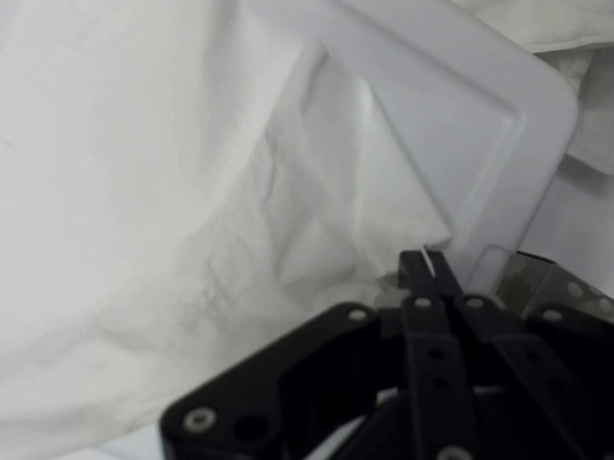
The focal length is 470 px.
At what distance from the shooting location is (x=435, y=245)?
0.551ft

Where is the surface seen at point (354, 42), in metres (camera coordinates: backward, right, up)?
(-0.165, 0.017, 0.066)

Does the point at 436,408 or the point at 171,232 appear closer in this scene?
the point at 436,408

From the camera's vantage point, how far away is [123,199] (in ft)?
0.567

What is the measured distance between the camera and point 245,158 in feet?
0.543

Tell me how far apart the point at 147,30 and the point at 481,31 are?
0.118 meters

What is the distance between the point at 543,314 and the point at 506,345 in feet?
0.083

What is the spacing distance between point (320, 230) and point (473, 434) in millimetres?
103

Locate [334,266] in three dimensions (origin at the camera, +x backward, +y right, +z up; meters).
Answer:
(-0.168, 0.010, -0.013)

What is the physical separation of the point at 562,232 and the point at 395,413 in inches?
10.84

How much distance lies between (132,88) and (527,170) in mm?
146

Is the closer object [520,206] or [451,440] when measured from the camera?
[451,440]

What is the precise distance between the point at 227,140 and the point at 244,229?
0.105ft

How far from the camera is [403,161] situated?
167 millimetres

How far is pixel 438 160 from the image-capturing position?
17.1cm

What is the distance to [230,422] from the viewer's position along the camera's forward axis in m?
0.086

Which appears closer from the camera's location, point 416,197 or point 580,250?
point 416,197

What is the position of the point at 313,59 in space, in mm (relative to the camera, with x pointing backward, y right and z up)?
(-164, 3, 60)

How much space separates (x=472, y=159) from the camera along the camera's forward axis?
171mm

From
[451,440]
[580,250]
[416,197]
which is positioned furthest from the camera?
[580,250]

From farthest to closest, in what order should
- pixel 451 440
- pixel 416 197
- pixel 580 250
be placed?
1. pixel 580 250
2. pixel 416 197
3. pixel 451 440

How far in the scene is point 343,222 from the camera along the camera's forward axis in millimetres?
169

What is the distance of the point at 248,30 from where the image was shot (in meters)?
0.165
